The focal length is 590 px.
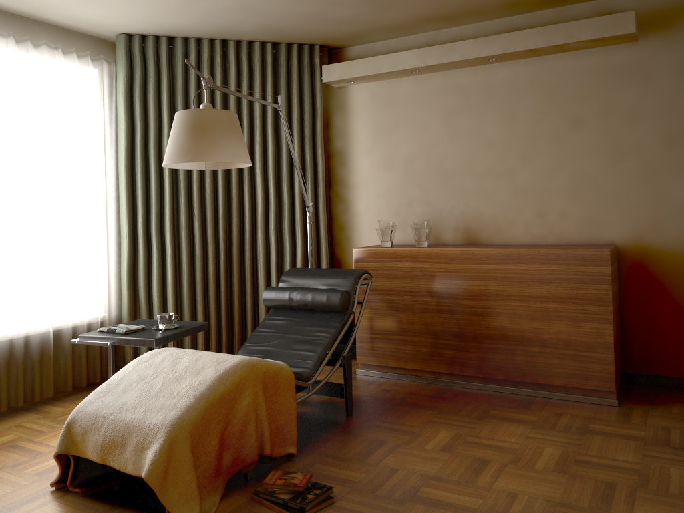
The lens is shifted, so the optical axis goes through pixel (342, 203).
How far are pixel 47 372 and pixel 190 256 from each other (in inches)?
45.7

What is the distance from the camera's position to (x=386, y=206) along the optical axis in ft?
15.0

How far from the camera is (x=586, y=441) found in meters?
2.87

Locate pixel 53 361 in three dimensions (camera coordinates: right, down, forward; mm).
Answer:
(-1839, 1008, 3755)

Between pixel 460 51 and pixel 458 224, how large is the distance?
1.21m

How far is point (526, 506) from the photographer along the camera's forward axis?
2.27m

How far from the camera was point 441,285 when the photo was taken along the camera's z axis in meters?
3.87

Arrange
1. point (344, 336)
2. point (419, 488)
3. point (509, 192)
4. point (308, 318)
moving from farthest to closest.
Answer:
point (344, 336) > point (509, 192) > point (308, 318) > point (419, 488)

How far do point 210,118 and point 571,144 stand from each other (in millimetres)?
2378

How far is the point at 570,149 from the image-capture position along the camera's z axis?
3.89m

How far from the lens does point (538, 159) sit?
3.99m

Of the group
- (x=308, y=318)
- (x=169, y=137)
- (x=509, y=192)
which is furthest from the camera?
(x=509, y=192)

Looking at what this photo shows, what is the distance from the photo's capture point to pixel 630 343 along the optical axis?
3.71 meters

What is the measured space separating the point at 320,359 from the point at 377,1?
2199 mm

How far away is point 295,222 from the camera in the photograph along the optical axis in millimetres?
4531

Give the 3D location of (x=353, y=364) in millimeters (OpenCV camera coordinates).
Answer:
(89, 1222, 4480)

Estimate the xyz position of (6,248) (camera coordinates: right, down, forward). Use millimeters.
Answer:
(-2018, 273, 3547)

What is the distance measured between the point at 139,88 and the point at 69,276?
4.55 ft

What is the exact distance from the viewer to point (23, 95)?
12.1 feet

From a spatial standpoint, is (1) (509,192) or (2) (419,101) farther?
(2) (419,101)

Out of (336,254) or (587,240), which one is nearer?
(587,240)

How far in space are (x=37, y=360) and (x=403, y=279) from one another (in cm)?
238
